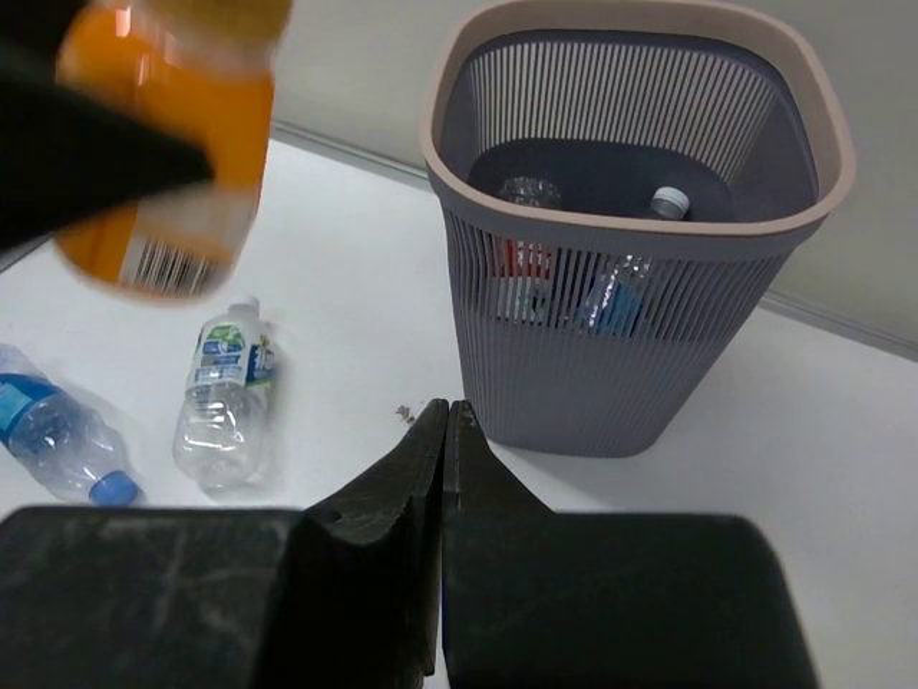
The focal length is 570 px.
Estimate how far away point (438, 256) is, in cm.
69.4
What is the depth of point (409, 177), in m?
0.791
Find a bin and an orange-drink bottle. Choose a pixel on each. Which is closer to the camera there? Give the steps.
Bin: at (597, 101), depth ~ 47.2 cm
Orange-drink bottle: at (180, 63), depth ~ 15.2 cm
Comparison: 15.2 < 47.2
Closer: orange-drink bottle
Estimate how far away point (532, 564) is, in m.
0.032
